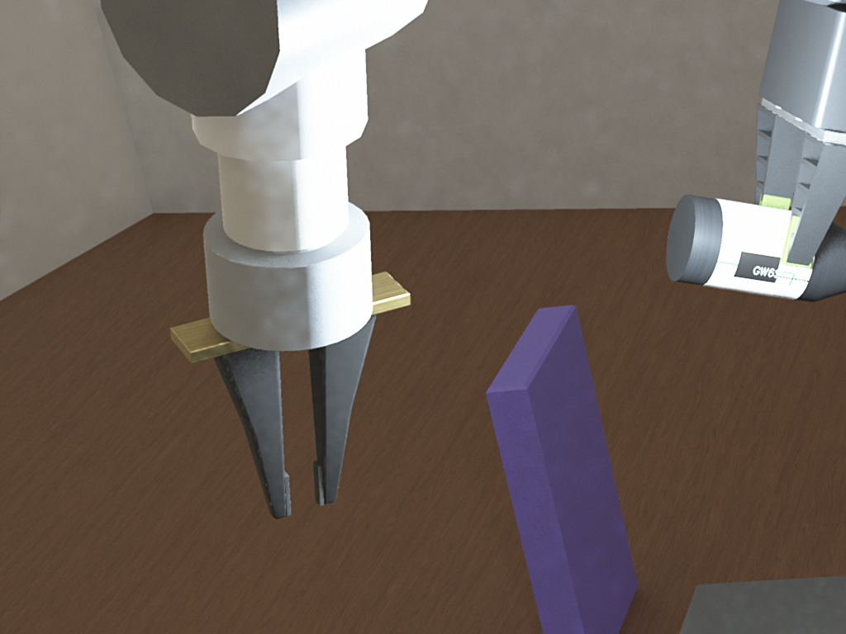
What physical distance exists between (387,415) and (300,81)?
107.98 inches

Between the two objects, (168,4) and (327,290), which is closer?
(168,4)

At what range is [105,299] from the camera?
14.914 ft

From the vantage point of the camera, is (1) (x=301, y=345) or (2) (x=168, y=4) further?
(1) (x=301, y=345)

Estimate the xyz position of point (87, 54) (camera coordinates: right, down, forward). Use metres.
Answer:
(-0.742, -0.581, 4.897)

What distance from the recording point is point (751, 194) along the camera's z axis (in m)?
4.14

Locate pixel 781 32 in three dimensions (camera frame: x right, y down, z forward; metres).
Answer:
(0.186, -0.147, 1.148)

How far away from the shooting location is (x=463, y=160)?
177.10 inches

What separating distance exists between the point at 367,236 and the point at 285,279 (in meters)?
0.04

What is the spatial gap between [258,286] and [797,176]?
12.86 inches

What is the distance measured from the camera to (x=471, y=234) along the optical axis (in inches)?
172.71

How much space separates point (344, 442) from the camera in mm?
1004

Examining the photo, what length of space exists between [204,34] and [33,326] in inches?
145.86

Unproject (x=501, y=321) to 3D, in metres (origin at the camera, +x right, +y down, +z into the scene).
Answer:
(0.137, 0.008, 3.892)

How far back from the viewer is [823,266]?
1.13 m

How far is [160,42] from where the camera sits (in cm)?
86.7

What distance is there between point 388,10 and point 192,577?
238.8 centimetres

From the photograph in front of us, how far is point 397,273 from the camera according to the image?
4.27 metres

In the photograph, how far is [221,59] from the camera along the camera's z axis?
0.85 meters

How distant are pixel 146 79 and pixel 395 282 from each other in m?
0.16
